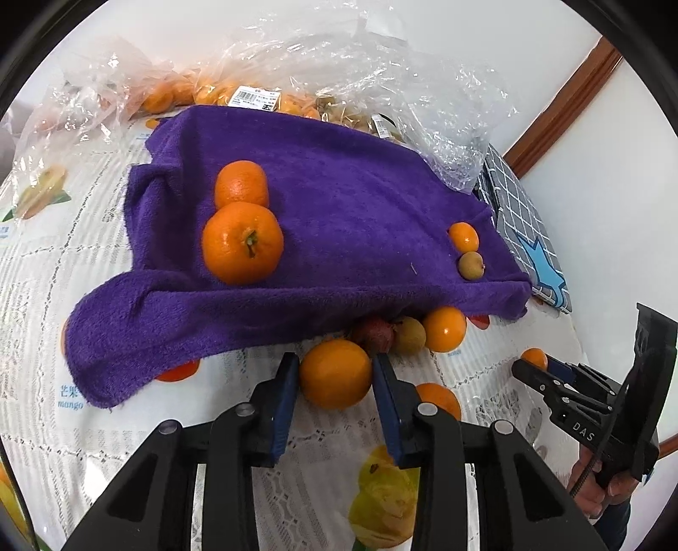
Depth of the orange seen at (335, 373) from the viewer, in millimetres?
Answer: 104mm or so.
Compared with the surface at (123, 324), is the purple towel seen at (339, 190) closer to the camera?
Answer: nope
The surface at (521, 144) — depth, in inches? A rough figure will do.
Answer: That's 18in.
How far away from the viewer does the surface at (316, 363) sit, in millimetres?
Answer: The camera is 107mm from the surface at (316, 363).
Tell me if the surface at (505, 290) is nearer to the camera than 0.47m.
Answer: yep
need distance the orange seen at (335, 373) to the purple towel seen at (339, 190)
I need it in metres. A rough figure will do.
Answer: 0.17m
